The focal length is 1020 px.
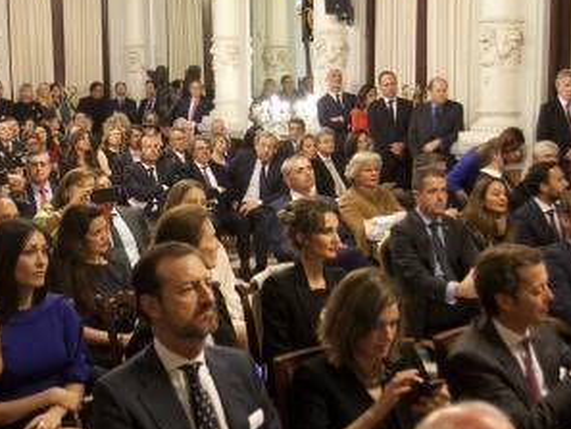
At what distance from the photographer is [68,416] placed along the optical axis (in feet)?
9.81

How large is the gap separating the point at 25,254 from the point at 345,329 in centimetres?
102

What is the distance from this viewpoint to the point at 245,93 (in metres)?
13.7

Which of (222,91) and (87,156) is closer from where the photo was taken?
(87,156)

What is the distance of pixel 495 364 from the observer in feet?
8.97

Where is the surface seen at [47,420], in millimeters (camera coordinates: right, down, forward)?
(-671, 579, 2805)

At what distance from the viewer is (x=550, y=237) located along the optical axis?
17.0 ft

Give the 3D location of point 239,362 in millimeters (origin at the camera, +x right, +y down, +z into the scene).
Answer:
(-114, 362, 2472)

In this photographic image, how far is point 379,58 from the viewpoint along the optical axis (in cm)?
1123

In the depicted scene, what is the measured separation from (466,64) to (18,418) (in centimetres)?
797

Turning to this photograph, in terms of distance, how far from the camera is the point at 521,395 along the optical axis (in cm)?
272

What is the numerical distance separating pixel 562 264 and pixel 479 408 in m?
2.51

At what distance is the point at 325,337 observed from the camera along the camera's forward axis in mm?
2691

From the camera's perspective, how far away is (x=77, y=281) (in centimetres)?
391

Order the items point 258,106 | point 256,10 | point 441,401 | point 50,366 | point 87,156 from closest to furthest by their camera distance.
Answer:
point 441,401, point 50,366, point 87,156, point 258,106, point 256,10

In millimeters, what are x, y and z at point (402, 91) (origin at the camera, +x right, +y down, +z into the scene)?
(1182, -1245, 10595)

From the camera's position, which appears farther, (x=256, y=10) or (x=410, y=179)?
(x=256, y=10)

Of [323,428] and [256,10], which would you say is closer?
[323,428]

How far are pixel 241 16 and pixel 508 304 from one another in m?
11.0

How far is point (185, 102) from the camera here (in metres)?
14.4

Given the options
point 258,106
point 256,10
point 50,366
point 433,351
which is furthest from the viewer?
point 256,10

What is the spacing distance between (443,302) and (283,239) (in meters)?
1.20

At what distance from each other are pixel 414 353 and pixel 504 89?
6.65 meters
